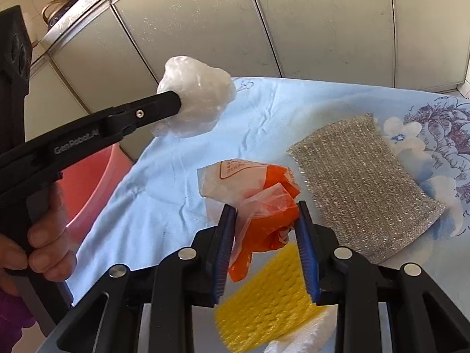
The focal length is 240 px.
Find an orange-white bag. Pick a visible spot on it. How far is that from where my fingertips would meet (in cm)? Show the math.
Where the fingertips would meet: pixel (266, 213), depth ≈ 12.9 cm
Orange-white bag: pixel (262, 192), depth ≈ 11.7 cm
Forward = object depth - fingertip depth = 11.7 - 12.9 = -1.2 cm
Right of the fingertips ≈ -0.2 cm
Down from the fingertips ≈ -1.5 cm
Straight-line distance = sqrt(forward^2 + right^2 + down^2) = sqrt((-1.2)^2 + (-0.2)^2 + (-1.5)^2) = 1.9 cm
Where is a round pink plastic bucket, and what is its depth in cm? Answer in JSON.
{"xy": [89, 182], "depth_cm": 41.7}
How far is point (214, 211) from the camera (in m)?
0.125
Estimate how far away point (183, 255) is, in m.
0.074
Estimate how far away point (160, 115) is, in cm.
15.5
